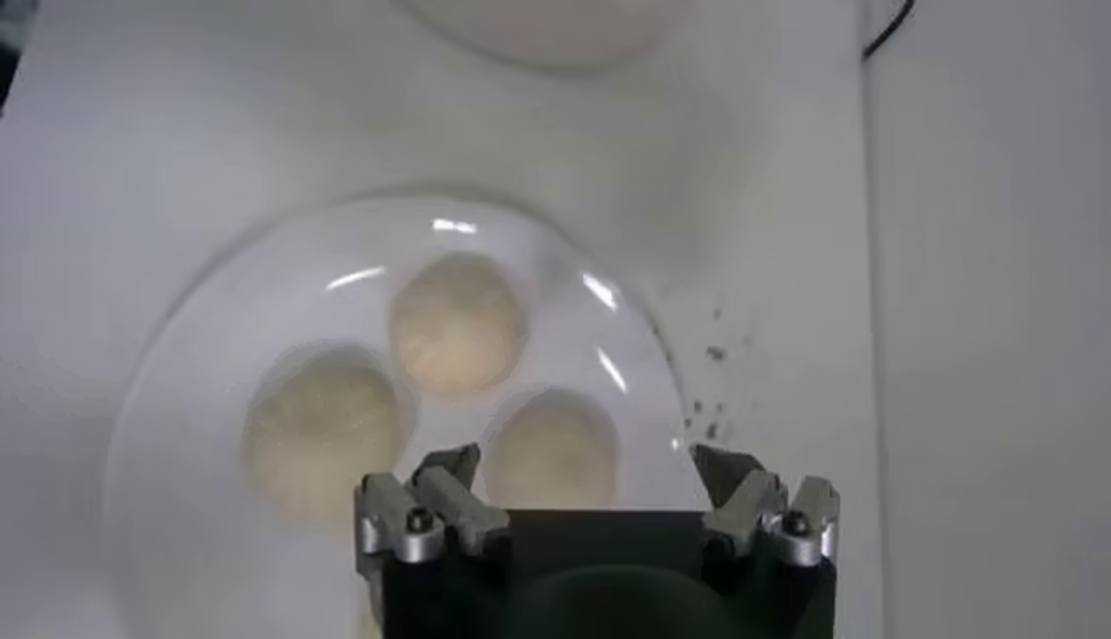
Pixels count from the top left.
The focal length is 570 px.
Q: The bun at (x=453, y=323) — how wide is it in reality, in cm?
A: 7.9
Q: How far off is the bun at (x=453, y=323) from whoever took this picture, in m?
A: 0.344
